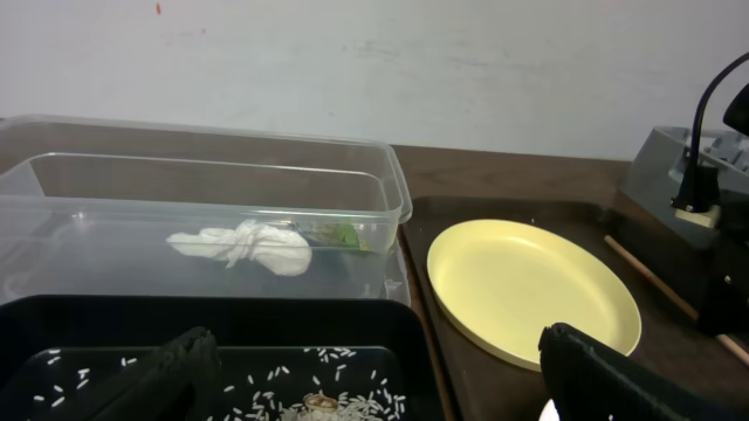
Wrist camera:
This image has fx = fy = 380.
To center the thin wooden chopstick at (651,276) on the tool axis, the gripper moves 11.4 in right and 6.5 in down.
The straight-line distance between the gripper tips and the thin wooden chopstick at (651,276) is 16.6 in.
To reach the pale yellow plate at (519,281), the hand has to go right.
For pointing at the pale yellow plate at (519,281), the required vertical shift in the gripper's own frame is down.
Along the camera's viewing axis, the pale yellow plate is 14.4 in out.
